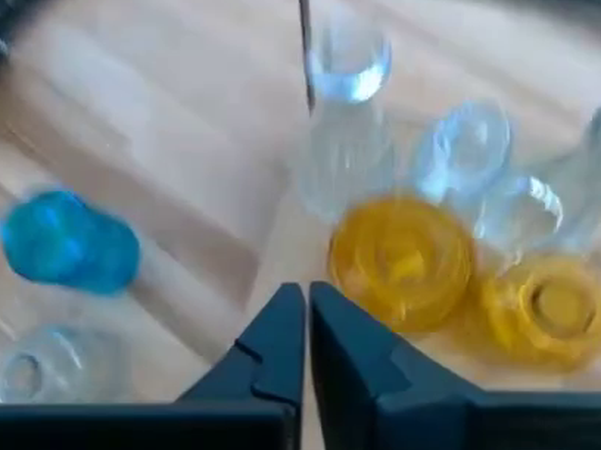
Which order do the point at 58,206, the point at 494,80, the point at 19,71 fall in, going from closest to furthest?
the point at 58,206 < the point at 494,80 < the point at 19,71

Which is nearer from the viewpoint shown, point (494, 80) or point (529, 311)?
point (529, 311)

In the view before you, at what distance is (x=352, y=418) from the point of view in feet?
0.23

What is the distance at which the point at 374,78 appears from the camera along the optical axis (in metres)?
0.20

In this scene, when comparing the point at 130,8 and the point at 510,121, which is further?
the point at 130,8

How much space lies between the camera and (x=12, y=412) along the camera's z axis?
0.108 feet

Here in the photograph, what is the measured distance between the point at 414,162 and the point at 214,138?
194mm

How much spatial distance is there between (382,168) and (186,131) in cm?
17.3

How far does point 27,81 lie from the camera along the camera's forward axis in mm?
425

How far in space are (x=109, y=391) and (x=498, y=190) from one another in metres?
0.29

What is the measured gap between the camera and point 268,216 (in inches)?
14.92

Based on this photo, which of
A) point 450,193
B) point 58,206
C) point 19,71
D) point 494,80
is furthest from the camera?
point 19,71

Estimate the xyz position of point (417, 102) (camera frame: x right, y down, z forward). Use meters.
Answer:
(0.094, -0.100, 0.395)

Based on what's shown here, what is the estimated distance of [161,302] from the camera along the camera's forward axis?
367 mm

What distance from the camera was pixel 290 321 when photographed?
0.08 metres

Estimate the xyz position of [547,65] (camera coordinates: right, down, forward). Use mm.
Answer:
(196, -128, 396)

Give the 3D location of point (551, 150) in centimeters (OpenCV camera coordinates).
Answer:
(19.0, -5.7, 37.9)

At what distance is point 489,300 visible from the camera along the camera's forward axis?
0.23 meters

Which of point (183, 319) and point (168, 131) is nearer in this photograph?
point (183, 319)

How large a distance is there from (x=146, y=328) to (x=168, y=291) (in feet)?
0.11

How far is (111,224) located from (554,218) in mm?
285

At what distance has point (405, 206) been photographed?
24.3cm

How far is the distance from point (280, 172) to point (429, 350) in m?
0.17
